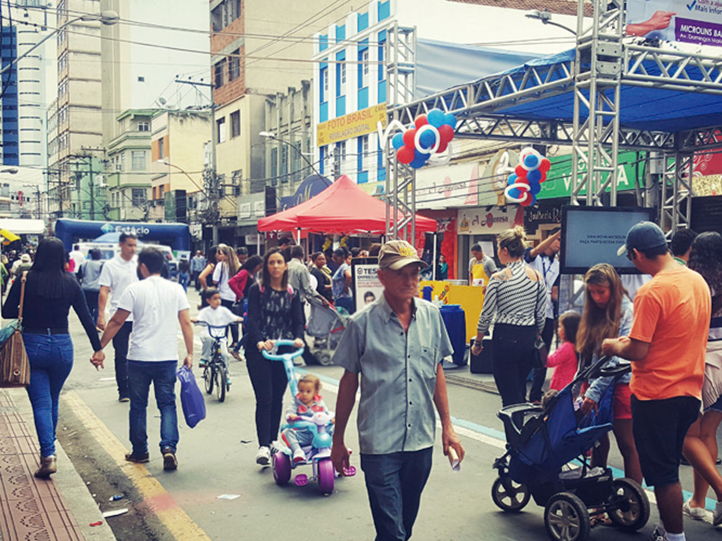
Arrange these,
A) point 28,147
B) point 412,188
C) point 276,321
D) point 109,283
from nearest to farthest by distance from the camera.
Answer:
1. point 276,321
2. point 109,283
3. point 412,188
4. point 28,147

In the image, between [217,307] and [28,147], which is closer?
[217,307]

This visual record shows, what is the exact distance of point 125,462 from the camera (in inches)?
273

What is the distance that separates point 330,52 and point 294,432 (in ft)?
107

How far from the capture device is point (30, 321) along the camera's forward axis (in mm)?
6343

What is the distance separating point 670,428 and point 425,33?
95.5 feet

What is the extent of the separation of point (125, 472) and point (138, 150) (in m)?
66.3

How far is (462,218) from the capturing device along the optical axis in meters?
27.4

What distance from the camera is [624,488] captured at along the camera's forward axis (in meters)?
4.87

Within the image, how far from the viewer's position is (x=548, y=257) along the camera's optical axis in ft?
35.2

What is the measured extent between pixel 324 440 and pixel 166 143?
59.3 m

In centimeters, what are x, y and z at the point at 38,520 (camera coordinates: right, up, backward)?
(-205, -160, -524)

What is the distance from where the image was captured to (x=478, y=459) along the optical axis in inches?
264

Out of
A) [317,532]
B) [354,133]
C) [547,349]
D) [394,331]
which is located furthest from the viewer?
[354,133]

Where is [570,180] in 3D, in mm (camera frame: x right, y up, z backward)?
(5407, 2324, -19932)

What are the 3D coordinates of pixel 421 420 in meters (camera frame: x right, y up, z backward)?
(0.30, -0.72, -3.78)

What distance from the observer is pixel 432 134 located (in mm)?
11833

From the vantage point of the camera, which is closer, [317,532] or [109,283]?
[317,532]

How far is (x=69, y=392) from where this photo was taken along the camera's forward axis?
34.5ft

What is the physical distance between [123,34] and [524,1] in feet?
174

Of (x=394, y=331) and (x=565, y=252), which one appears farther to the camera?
(x=565, y=252)

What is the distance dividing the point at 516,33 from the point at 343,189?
19.6m

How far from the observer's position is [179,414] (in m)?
8.94
